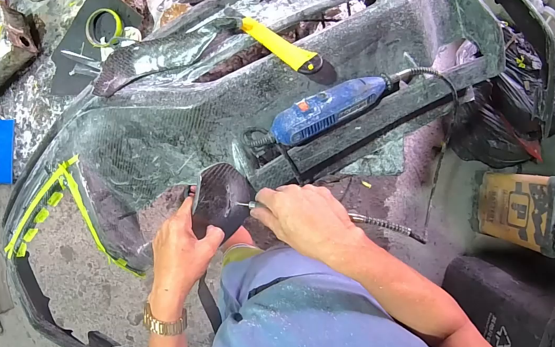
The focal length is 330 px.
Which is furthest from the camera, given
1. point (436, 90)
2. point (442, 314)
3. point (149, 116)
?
point (436, 90)

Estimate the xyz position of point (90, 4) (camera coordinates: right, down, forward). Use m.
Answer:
(-0.373, -0.379, 0.540)

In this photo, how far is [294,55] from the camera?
1.393 feet

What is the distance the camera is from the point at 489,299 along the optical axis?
41.94 inches

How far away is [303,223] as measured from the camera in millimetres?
356

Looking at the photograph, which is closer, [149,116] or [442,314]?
[442,314]

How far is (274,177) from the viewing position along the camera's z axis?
0.51m

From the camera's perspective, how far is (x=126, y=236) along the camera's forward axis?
493 mm

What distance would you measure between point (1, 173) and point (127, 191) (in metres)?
0.40

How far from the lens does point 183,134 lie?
0.45 m

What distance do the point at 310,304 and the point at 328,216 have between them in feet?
0.36

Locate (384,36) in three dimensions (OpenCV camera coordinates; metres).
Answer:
(0.177, -0.219, 0.466)

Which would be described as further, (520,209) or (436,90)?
(520,209)

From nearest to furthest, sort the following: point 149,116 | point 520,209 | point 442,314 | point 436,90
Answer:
1. point 442,314
2. point 149,116
3. point 436,90
4. point 520,209

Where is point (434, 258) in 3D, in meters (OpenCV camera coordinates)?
(0.833, 0.408, 1.498)

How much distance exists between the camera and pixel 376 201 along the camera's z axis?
1457 mm

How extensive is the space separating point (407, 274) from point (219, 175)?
269 mm

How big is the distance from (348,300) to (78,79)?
0.67 meters

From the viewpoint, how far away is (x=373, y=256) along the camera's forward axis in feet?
1.12

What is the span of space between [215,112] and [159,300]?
25.9 cm

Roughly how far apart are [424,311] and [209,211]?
0.984ft

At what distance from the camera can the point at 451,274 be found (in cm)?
144.8
